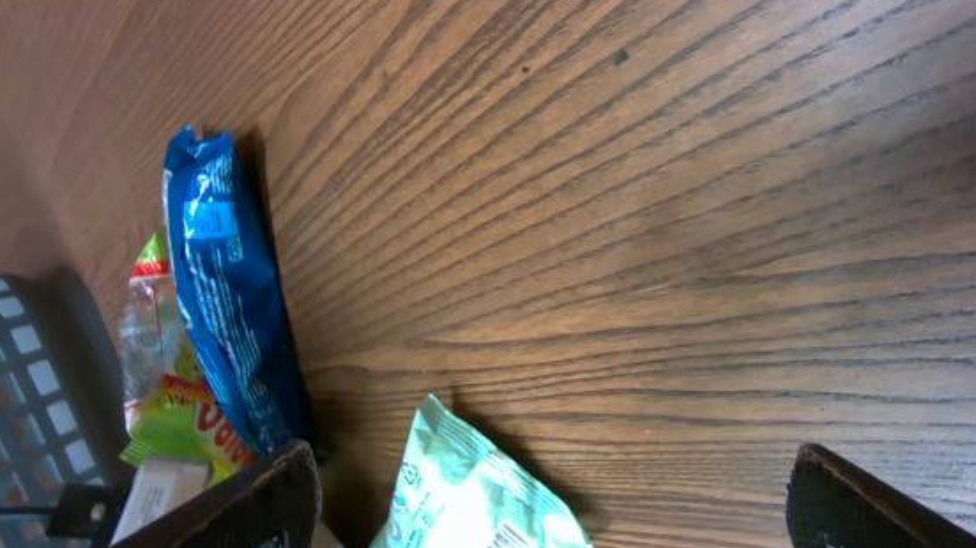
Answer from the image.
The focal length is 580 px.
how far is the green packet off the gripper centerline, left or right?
2.6 cm to the left
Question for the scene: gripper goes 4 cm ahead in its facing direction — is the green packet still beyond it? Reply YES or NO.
YES
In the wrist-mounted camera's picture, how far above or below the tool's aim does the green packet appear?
11.0 cm down
